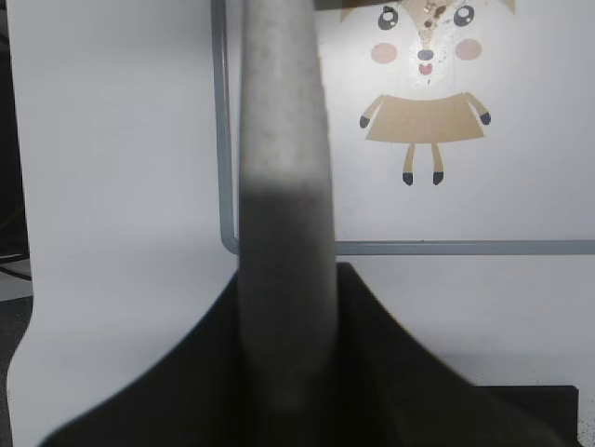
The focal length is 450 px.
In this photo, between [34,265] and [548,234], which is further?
[34,265]

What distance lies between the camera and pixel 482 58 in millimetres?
238

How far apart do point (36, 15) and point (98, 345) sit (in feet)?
0.64

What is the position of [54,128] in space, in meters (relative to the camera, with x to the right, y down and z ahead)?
(-0.142, -0.045, 0.268)

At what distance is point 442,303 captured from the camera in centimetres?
25.9

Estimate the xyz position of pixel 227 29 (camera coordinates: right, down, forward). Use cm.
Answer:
(-3.9, -9.6, 25.0)

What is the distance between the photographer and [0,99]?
0.34 m

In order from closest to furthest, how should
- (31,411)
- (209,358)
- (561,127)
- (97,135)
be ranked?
(209,358)
(561,127)
(97,135)
(31,411)

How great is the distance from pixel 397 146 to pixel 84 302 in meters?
0.21

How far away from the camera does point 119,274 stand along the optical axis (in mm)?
274

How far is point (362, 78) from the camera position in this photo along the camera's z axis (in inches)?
9.61

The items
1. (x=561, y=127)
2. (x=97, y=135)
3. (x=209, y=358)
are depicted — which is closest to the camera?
(x=209, y=358)

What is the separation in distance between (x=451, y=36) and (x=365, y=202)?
0.316 ft

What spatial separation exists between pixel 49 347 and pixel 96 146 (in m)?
0.13

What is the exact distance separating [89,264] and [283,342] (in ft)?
0.73

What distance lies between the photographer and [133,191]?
267 millimetres

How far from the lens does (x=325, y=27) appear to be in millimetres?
243

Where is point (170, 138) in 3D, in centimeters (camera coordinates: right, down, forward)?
(-7.4, -3.9, 26.2)

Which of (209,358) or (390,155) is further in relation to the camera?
(390,155)

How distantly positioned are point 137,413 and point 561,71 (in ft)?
0.83

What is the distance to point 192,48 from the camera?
0.836 ft

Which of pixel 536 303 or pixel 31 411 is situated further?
pixel 31 411

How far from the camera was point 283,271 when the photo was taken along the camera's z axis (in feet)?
0.29
